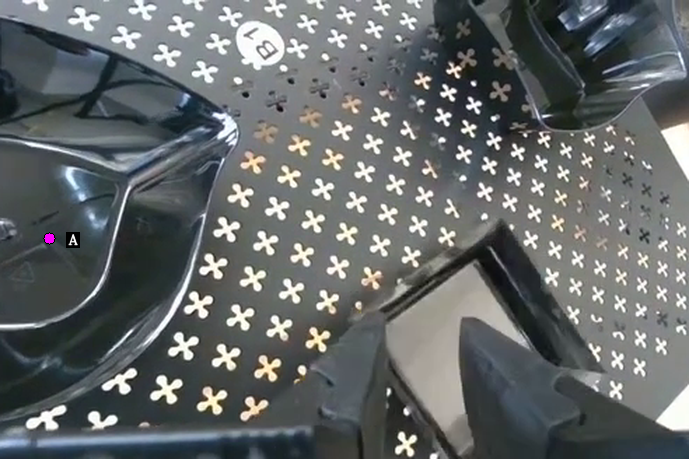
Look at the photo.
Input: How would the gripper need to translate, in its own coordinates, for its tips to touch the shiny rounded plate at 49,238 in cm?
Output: left: 8.5, up: 2.5, back: 0.1
